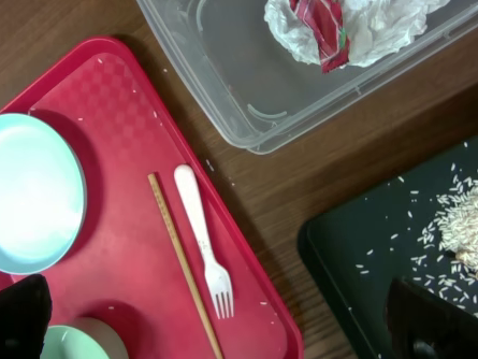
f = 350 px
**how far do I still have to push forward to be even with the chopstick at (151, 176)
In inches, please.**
Something like 10.3 inches.

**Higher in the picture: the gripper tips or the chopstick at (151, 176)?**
The chopstick at (151, 176) is higher in the picture.

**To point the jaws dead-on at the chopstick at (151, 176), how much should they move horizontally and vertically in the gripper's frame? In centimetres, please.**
To center the chopstick at (151, 176) on the tool axis, the gripper moves 7.1 centimetres left and 9.6 centimetres down.

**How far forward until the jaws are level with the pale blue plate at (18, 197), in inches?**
About 11.4 inches.

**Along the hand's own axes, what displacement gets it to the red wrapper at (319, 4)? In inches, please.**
The TCP reaches the red wrapper at (319, 4) after a tool-frame translation of 3.3 inches right, 2.8 inches up and 9.9 inches forward.

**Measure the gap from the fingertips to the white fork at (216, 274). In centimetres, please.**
27.3 centimetres, roughly.

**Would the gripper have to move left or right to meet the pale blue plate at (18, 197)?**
left

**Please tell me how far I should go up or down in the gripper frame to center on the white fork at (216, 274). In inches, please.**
In the tool frame, the vertical correction needed to align with the white fork at (216, 274) is 7.1 inches down.

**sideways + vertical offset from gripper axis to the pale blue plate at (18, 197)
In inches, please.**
Move the gripper 9.5 inches left and 5.4 inches down.

